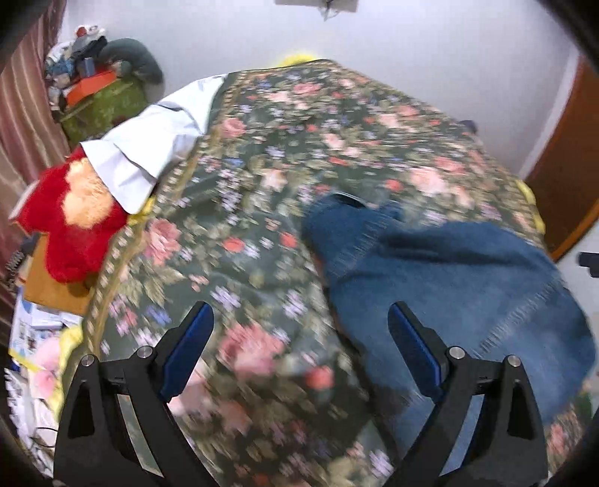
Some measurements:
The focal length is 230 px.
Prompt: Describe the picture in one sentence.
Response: A black gripper with blue pads is held over a bed with a dark floral cover, on which lie a piece of blue denim and a white cloth, with a red plush toy and other items beside it.

Prompt: Along the viewing direction, how far away is the white cloth @ [150, 150]?
Response: 32.8cm

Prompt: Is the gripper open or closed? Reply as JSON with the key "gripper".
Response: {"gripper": "open"}

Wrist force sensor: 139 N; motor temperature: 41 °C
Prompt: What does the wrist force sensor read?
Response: 139 N

Prompt: Estimate, in the real 3D scene, the distance from the spot at pixel [248, 172] to the spot at pixel [341, 340].
Response: 25.5cm

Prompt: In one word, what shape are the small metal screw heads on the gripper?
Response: Round

Prompt: So how far is the floral bedspread @ [262, 157] from the white cloth @ [150, 150]?
Response: 21.5cm

Prompt: Which is nearer in depth, the spot at pixel [410, 176] or the floral bedspread @ [262, 157]?
Response: the spot at pixel [410, 176]

